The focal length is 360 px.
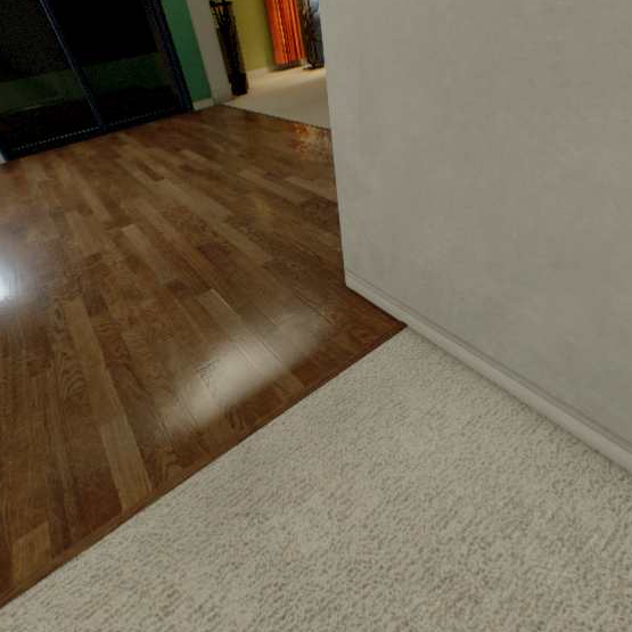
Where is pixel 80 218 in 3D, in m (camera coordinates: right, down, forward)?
(-1.45, -0.61, 2.24)

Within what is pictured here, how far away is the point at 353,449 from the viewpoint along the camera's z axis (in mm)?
903

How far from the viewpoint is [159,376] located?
3.83 ft

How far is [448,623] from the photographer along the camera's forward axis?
646 mm

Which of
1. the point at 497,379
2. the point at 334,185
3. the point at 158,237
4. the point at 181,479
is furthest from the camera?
the point at 334,185

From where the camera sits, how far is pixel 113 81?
967cm

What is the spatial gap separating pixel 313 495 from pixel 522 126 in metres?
0.84

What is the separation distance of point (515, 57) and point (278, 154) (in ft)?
7.62

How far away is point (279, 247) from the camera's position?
1667mm

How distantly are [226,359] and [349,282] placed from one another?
52 centimetres

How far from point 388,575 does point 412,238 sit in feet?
2.50

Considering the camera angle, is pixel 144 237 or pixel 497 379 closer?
pixel 497 379

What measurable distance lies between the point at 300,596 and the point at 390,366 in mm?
590

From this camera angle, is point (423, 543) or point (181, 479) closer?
point (423, 543)

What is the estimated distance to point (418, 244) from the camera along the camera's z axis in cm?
96

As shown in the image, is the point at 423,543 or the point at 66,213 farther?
the point at 66,213

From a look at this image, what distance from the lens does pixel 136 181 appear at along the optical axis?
262 cm

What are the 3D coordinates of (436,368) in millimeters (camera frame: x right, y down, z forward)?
(347, 149, 1050)

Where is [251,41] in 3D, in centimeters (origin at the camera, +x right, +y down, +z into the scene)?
(-99, -420, 546)

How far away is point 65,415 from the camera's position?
43.4 inches

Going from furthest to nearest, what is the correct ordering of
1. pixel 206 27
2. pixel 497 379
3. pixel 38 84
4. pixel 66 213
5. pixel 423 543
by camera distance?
1. pixel 38 84
2. pixel 206 27
3. pixel 66 213
4. pixel 497 379
5. pixel 423 543

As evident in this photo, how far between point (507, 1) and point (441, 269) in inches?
21.2

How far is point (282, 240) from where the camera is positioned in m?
1.71
